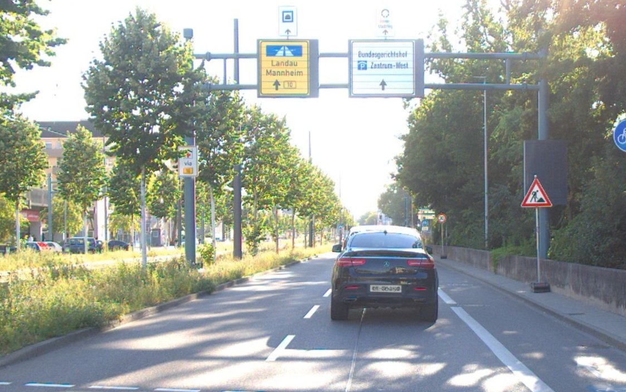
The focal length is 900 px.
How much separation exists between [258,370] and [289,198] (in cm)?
4213

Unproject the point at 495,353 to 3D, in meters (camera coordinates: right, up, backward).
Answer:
(2.55, -2.09, -12.40)

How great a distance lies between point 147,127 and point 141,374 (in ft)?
43.3

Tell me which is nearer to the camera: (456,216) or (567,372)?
(567,372)

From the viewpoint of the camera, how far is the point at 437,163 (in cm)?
6591

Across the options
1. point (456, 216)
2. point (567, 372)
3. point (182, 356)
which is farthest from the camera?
point (456, 216)

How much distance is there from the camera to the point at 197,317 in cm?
1773

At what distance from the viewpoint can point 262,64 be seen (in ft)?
92.1

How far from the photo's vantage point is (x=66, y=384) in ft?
32.2

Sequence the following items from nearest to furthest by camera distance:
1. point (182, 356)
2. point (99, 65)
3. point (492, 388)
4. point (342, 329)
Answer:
1. point (492, 388)
2. point (182, 356)
3. point (342, 329)
4. point (99, 65)

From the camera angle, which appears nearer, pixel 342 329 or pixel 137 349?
pixel 137 349

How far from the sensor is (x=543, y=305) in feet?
65.3

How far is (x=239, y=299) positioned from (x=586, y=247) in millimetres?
8953

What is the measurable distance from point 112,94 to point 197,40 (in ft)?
8.27

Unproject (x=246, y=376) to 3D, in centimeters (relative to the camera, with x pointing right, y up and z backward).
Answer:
(-76, -197, -1038)

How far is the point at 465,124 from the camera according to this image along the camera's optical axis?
4504 centimetres

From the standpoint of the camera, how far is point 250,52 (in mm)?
28171

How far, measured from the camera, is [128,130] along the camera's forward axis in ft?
78.0

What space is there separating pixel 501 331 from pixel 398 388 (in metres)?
6.24

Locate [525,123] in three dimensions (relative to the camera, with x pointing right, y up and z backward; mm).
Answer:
(7162, 2340, -30166)

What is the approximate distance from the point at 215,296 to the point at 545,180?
10.8 meters

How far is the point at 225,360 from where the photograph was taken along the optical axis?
460 inches

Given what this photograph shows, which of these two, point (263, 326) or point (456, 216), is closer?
point (263, 326)
